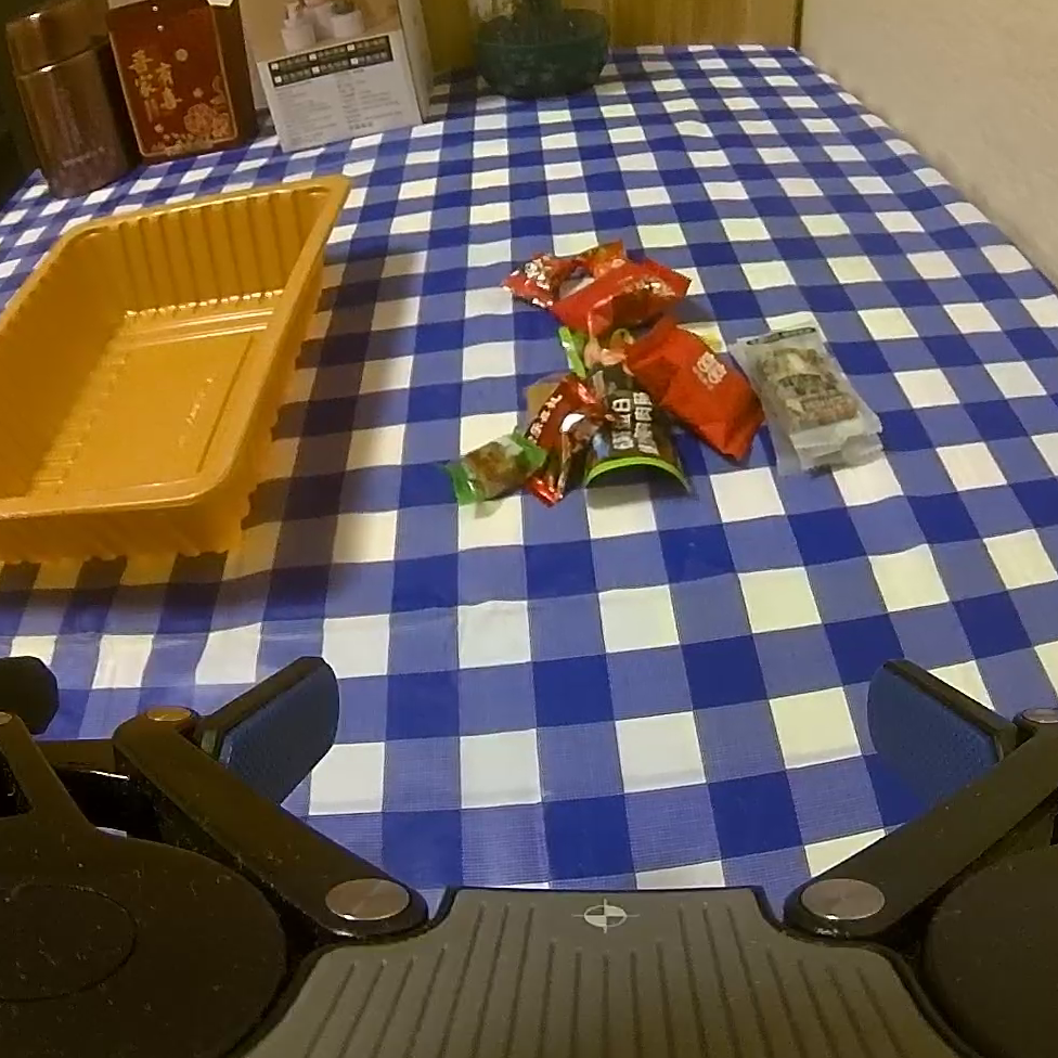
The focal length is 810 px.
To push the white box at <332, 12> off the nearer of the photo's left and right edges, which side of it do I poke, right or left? right
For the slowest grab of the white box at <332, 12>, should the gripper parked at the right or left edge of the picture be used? right
